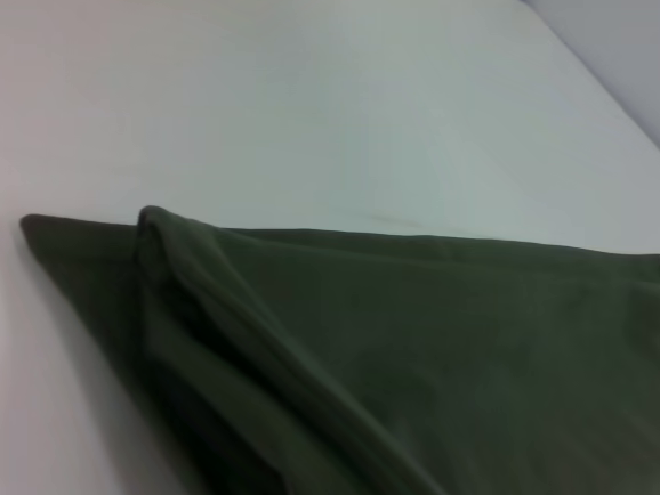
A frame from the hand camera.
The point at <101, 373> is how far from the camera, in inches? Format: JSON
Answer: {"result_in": 9.2}
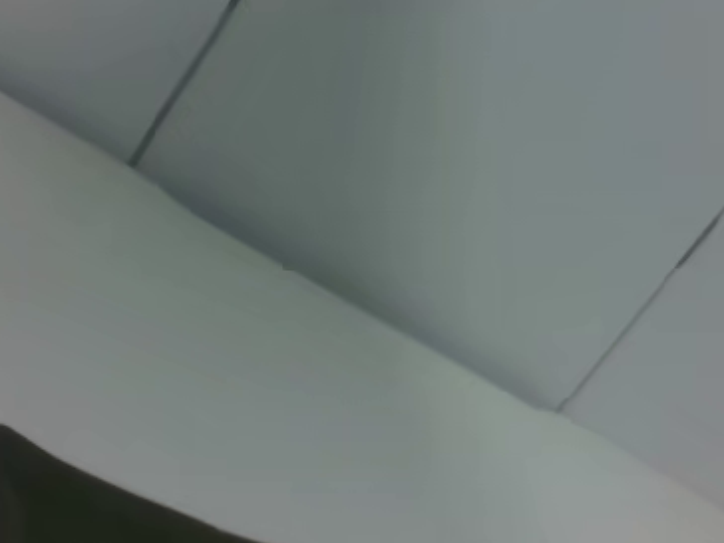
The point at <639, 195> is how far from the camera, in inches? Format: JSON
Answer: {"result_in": 34.1}
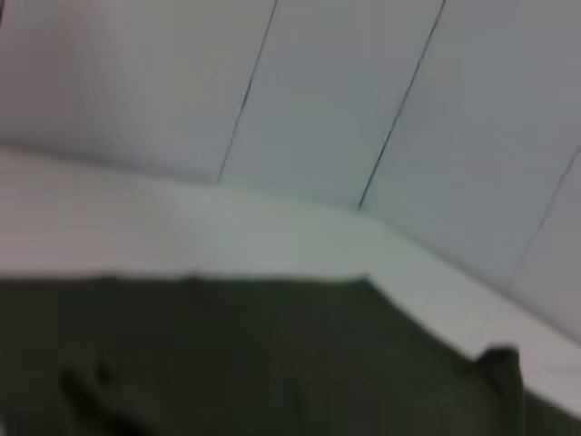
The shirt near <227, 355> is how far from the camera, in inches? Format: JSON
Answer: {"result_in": 18.3}
